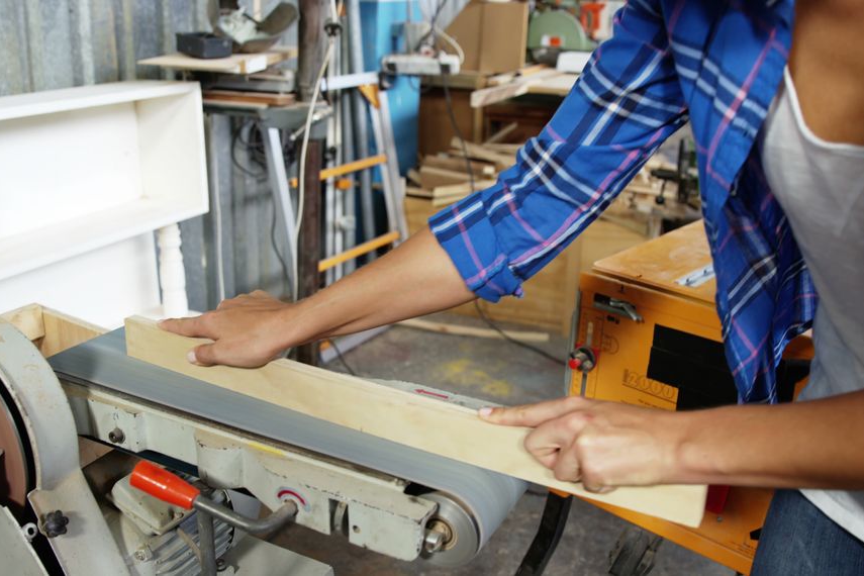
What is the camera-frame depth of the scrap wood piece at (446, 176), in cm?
354.5
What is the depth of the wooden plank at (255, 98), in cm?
241.8
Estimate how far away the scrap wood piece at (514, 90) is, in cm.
340.2
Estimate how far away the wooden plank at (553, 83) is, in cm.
352.7
